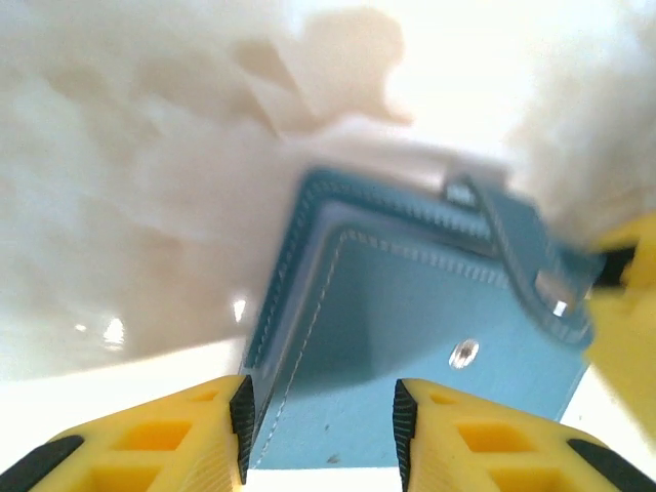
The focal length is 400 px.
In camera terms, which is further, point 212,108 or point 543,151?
point 543,151

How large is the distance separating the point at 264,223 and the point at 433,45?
6.0 centimetres

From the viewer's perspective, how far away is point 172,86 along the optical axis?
0.08m

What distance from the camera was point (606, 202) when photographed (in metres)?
0.13

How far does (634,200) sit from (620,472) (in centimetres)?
11.4

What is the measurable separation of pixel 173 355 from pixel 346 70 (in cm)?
8.4

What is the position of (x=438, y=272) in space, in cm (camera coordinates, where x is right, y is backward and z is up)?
(2.7, -9.4, -0.5)

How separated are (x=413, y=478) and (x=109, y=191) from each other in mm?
87

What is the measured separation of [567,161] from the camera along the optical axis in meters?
0.12

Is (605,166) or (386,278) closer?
(386,278)

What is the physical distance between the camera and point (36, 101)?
3.08 inches

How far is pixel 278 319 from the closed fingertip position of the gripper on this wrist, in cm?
2.1

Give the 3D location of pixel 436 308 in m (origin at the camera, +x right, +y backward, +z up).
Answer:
(0.028, -0.099, -0.014)

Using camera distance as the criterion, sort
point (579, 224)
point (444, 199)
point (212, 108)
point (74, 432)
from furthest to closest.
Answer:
point (579, 224)
point (444, 199)
point (212, 108)
point (74, 432)

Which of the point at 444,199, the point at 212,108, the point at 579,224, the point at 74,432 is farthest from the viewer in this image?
the point at 579,224

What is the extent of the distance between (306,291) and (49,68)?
67 mm

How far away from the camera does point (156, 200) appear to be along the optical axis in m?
0.09

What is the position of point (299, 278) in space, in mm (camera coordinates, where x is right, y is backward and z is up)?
(-5, -93, -7)

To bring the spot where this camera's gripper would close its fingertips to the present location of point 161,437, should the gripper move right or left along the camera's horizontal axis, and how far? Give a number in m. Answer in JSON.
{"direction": "left", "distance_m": 0.030}

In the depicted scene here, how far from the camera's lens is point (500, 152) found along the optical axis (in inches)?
4.48

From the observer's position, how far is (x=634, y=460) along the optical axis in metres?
0.20

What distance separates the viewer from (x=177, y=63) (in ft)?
0.27

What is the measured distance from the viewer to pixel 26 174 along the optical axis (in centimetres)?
8.2

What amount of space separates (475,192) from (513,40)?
0.135ft

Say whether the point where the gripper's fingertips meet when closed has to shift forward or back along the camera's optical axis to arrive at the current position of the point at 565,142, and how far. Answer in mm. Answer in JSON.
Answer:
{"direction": "forward", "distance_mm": 26}

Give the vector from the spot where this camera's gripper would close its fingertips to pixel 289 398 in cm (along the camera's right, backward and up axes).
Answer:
(-0.8, -0.3, -0.1)

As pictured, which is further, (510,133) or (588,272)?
(588,272)
